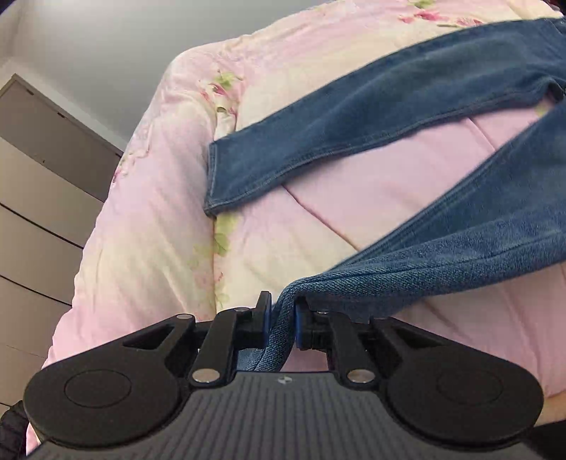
the pants at (371,120) camera distance (cm) = 31.0
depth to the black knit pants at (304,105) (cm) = No black knit pants visible.
pixel of the bed = (152,219)
